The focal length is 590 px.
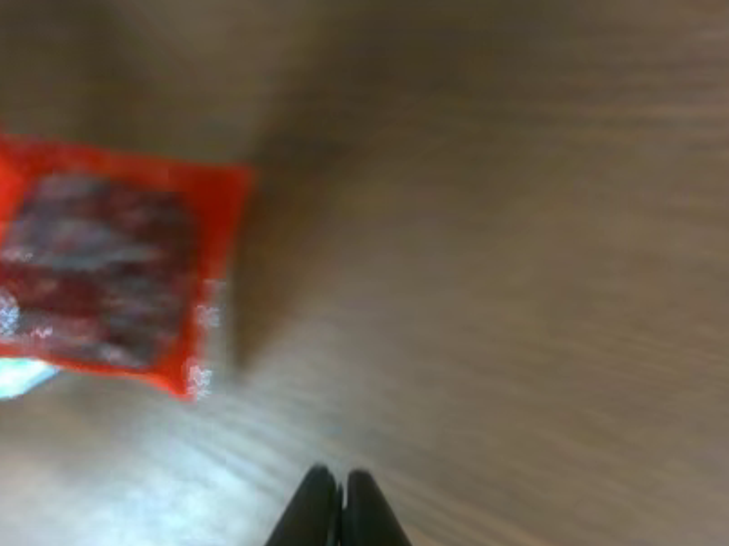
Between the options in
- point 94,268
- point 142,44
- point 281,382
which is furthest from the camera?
point 142,44

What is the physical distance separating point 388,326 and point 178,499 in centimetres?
15.3

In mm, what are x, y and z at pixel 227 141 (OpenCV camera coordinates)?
(-65, -62, 275)

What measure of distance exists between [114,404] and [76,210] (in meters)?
0.138

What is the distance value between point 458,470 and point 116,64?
0.272 meters

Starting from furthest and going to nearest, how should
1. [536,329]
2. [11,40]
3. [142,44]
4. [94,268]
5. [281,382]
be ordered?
[11,40] > [142,44] > [281,382] > [94,268] > [536,329]

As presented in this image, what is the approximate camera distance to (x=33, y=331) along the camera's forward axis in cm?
22.3

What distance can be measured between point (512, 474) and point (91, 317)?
172 mm

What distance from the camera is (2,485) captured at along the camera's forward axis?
377 millimetres

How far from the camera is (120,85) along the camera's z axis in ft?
1.032

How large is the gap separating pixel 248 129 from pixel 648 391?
193 millimetres

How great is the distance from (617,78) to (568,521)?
14.6 cm

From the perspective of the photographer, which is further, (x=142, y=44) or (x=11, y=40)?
(x=11, y=40)

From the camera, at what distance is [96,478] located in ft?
1.066

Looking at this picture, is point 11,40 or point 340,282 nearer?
point 340,282

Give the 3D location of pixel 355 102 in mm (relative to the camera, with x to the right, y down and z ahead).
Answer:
(-4, -69, 240)

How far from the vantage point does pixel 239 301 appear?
10.68 inches

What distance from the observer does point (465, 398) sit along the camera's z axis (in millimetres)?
216

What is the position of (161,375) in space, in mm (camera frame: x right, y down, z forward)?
(-88, 44, 249)

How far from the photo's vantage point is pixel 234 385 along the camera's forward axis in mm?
273

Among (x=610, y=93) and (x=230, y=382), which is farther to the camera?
(x=230, y=382)

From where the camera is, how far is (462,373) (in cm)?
21.7

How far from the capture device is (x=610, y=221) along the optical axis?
0.192 meters
